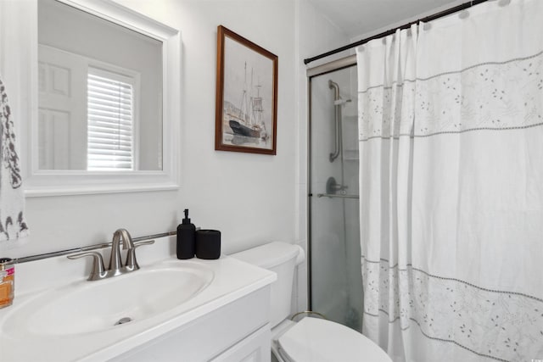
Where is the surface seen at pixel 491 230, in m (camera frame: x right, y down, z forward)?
(0.91, 0.20, 1.07)

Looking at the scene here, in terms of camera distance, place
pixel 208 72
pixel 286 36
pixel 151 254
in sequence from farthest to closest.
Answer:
pixel 286 36 > pixel 208 72 > pixel 151 254

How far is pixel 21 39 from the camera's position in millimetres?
737

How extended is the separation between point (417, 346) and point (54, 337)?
1.47 meters

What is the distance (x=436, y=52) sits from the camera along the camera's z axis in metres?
1.19

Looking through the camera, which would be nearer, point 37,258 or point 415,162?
point 37,258

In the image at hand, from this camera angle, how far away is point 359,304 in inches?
64.7

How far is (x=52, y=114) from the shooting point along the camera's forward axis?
79 centimetres

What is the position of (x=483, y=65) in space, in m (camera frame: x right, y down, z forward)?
(0.88, -0.48, 1.08)

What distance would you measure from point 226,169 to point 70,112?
643 millimetres

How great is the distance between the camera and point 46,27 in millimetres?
779

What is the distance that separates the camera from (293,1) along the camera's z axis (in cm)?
171

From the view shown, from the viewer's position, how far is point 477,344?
1107 mm

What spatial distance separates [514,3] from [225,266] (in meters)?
1.51

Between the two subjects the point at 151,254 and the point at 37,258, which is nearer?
the point at 37,258

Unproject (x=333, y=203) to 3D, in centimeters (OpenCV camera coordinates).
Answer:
(42, 15, 176)

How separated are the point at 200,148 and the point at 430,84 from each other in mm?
1104

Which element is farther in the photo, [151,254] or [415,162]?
[415,162]

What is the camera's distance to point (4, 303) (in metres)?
0.64

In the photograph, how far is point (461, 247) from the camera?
1145 millimetres

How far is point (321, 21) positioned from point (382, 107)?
1.02 m

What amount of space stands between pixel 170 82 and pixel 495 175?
4.54ft

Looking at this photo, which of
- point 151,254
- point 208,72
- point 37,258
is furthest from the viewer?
point 208,72
